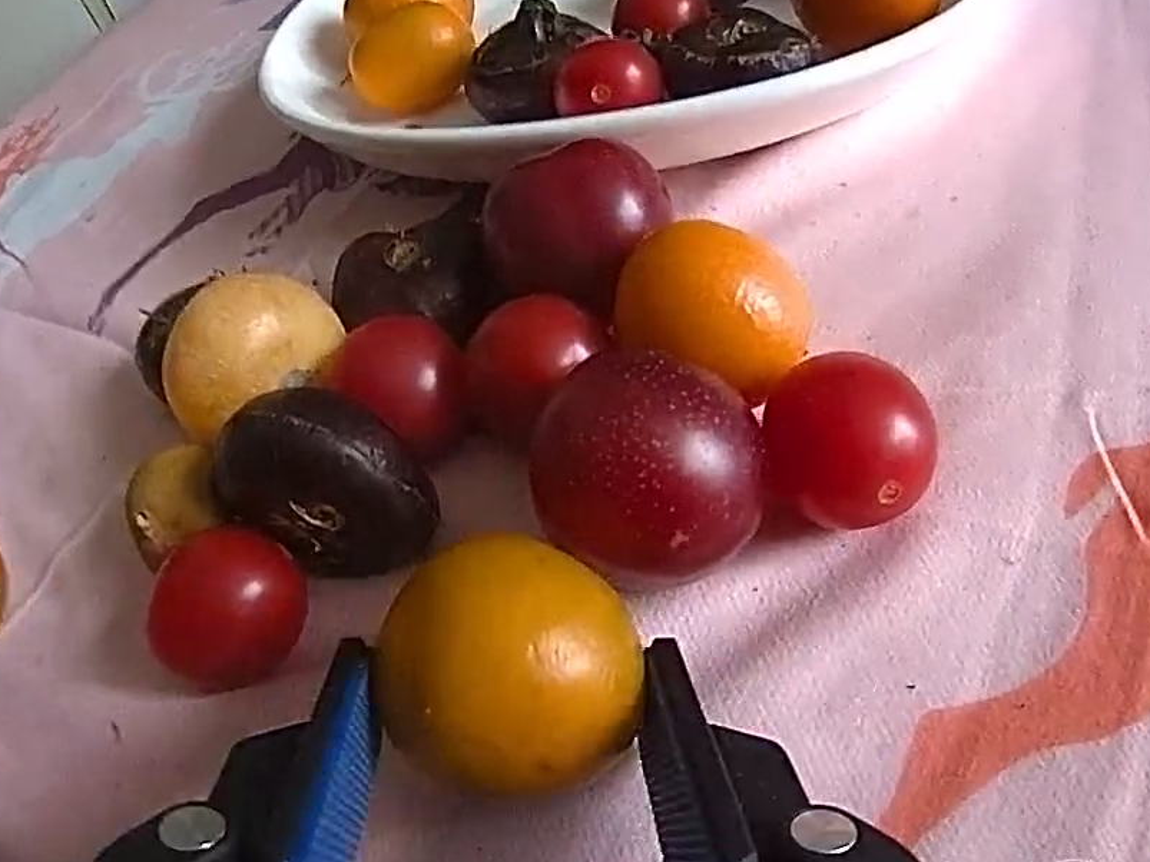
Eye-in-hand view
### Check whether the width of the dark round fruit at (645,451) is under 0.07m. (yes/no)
Yes

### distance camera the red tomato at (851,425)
0.130m

